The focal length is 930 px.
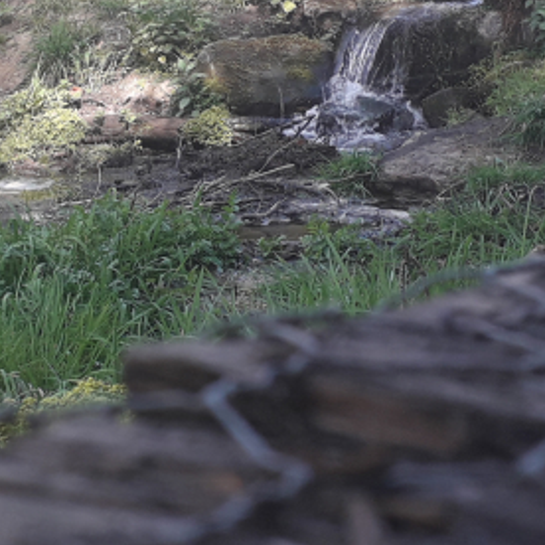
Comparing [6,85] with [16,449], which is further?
[6,85]

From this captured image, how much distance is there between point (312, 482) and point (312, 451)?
0.13 ft

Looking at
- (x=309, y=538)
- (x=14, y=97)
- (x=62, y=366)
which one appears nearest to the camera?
(x=309, y=538)

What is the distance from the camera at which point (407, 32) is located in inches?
342

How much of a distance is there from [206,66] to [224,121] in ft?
2.70

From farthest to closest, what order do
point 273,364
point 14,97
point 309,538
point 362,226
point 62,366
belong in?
point 14,97 → point 362,226 → point 62,366 → point 273,364 → point 309,538

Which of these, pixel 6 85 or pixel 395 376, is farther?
pixel 6 85

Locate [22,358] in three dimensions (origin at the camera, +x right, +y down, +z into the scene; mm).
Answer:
(-916, 317, 3384)

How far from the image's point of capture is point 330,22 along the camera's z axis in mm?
9135

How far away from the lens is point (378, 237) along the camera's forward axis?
5.41 meters

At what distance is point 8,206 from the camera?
633 centimetres

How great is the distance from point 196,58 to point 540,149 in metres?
3.48

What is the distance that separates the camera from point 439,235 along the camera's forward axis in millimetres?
5090

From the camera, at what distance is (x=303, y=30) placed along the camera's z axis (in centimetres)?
935

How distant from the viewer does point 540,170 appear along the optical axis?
5968 mm

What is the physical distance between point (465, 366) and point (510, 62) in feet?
24.6

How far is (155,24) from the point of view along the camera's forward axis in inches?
347

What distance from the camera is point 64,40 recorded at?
29.7ft

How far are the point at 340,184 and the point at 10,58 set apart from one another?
176 inches

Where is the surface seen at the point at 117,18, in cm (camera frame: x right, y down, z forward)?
(-163, -269, 962)

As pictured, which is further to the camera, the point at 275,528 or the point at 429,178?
the point at 429,178

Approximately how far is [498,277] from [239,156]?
644 cm

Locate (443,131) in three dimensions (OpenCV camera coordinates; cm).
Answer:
(129, -109, 730)
